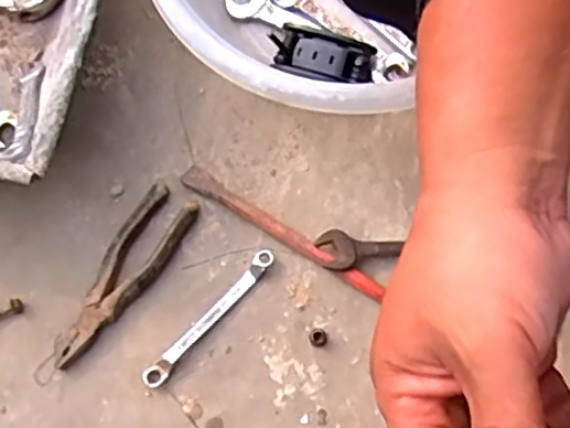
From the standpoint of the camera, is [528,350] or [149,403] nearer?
[528,350]

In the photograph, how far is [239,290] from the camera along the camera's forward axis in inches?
22.68

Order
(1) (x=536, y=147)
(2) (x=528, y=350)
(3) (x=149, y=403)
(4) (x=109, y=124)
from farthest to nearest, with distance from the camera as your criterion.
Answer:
(4) (x=109, y=124), (3) (x=149, y=403), (1) (x=536, y=147), (2) (x=528, y=350)

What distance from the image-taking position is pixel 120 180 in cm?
61.2

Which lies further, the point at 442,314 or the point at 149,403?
the point at 149,403

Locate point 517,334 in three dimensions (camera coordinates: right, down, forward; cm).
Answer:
(7.6, 3.9, 22.8)

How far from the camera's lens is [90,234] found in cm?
59.9

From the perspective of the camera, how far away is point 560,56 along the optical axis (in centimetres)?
26.8

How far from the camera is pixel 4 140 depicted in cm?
62.7

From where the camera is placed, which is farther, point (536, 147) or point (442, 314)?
point (536, 147)

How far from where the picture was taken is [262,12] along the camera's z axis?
651mm

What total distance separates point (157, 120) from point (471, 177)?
1.391ft

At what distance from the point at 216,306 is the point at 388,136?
208mm

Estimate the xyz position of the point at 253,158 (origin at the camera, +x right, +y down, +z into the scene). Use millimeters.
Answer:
(-28, -49, 620)

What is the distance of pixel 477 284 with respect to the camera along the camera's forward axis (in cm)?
23.6

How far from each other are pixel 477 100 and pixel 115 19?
1.580 feet

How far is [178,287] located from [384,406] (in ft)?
1.13

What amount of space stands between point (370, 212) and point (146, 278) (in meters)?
0.20

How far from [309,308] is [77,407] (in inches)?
7.81

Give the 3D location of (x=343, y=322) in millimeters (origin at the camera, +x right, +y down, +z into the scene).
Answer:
(47, 88, 568)

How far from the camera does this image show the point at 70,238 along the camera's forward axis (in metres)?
0.60

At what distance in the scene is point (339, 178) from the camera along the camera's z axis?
24.02 inches

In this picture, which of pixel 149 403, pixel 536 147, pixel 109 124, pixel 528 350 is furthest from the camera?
pixel 109 124
